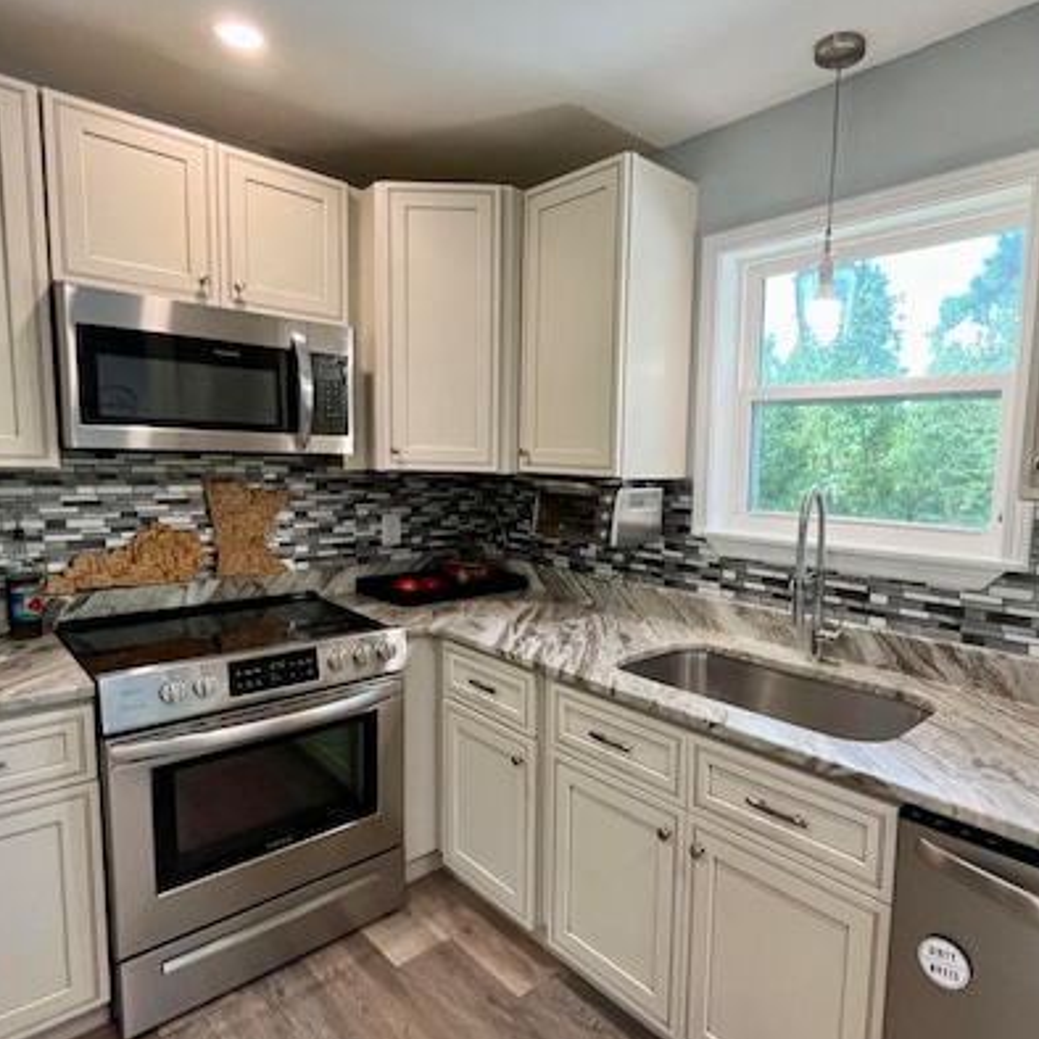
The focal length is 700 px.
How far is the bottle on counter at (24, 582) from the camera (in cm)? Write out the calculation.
Endpoints: (24, 528), (24, 639)
Physical size ≈ 30.8 cm
Apparent size = 639 − 528 = 111 px
Distance from the camera = focal length × physical size ÷ apparent size = 700 × 30.8 ÷ 111 = 194.2 cm
